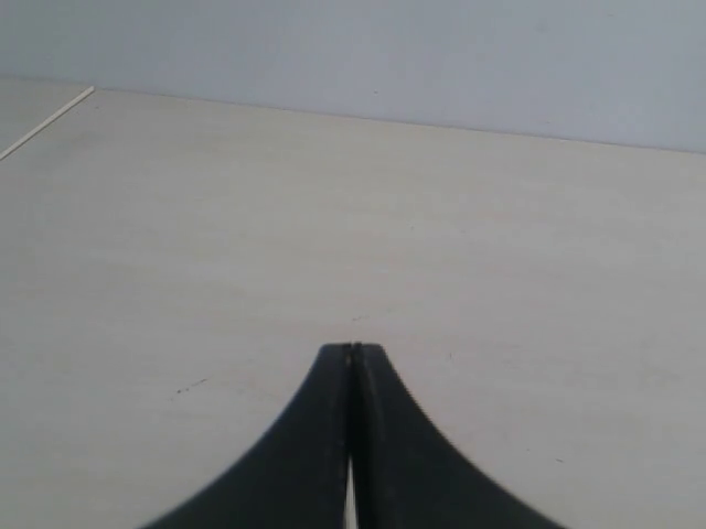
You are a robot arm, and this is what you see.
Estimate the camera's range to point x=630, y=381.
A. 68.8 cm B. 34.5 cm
B
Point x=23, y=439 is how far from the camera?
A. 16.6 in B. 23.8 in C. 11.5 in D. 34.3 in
C
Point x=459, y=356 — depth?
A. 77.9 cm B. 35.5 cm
B
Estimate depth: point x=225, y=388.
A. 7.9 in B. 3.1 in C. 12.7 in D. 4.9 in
C
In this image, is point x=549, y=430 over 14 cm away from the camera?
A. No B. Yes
B
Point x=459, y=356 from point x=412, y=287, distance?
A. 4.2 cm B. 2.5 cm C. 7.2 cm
C
